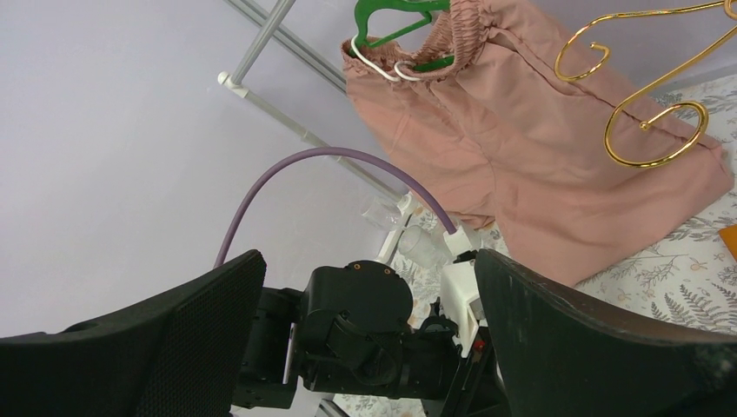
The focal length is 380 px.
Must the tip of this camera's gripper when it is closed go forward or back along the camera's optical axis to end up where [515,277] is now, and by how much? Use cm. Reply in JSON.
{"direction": "back", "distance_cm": 3.8}

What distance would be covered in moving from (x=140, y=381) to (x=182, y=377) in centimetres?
1.7

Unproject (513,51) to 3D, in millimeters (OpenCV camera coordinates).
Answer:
(152, -173, 401)

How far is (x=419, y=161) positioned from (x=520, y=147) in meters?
0.225

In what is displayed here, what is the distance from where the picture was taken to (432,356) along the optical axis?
299 millimetres

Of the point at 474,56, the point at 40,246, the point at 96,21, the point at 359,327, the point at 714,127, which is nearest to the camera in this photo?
the point at 359,327

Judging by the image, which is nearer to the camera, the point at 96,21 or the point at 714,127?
the point at 714,127

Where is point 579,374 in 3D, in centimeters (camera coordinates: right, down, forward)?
(4.3, 3.3, 7.6)

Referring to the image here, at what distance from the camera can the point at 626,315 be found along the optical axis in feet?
0.270

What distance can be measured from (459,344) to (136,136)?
2.459 feet

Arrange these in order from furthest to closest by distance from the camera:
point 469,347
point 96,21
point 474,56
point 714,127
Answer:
point 96,21 > point 714,127 > point 474,56 > point 469,347

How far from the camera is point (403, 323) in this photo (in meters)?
0.238

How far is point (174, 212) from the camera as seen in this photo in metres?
0.771

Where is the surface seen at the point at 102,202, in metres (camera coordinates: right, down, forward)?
(-0.516, -0.019, 0.711)

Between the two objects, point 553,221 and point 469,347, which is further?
point 553,221

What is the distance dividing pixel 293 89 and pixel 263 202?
0.286m

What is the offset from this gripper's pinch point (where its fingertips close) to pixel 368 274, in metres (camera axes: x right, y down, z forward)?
(-0.001, 0.024, 0.106)

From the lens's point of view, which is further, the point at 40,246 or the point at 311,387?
the point at 40,246

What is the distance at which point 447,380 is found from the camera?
29.6 centimetres

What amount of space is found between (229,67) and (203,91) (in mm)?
84

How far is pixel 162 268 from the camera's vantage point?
29.78 inches

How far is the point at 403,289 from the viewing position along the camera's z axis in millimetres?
255

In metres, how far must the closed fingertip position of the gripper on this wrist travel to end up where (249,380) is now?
0.168

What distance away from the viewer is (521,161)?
55.5 cm

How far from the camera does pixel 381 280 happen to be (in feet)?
0.839

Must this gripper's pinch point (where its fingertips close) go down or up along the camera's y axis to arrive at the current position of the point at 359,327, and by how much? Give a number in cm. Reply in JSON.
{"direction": "down", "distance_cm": 5.2}

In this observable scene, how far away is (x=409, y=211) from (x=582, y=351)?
0.947m
